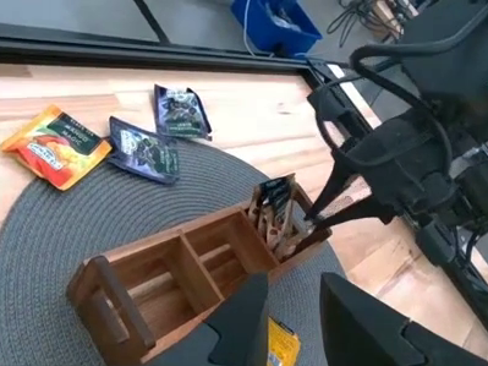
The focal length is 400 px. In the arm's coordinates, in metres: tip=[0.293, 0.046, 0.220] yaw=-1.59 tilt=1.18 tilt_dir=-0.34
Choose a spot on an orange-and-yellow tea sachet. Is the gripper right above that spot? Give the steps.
Orange-and-yellow tea sachet: at (54, 146)
Going straight down, the gripper lands: below the picture
Offset right in the picture ≈ -0.079 m
Offset up in the picture ≈ 0.222 m
Picture right, in the arm's axes = (cos(yaw), sin(yaw)) = (cos(-1.59), sin(-1.59)) = (-0.019, -1.000)
Picture up, in the arm's axes = (-sin(yaw), cos(yaw)) = (1.000, -0.019)
Move = offset right · picture right + offset up · picture up = -0.079 · (-0.019, -1.000) + 0.222 · (1.000, -0.019) = (0.224, 0.075) m
New position = tip + move = (0.293, 0.046) + (0.224, 0.075) = (0.517, 0.121) m
Length of the move = √(0.224² + 0.075²) = 0.236 m
Lined up (within 0.02 m)? 0.236 ≥ 0.02, so no
